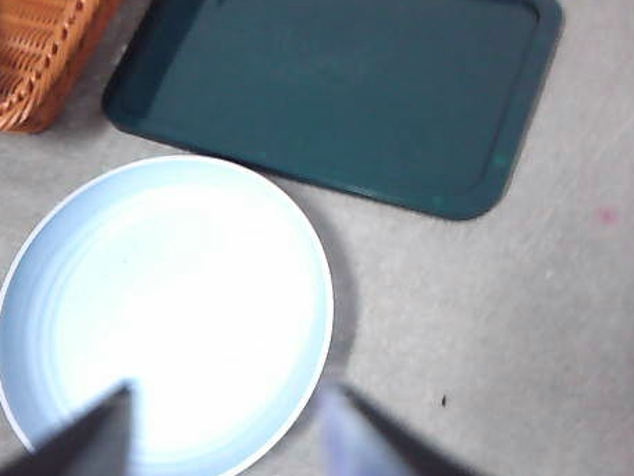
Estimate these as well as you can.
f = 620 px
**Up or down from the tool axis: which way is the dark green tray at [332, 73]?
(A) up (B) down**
A

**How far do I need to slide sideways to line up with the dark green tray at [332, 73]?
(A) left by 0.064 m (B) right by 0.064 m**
B

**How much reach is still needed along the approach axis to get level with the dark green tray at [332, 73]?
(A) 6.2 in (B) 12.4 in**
B

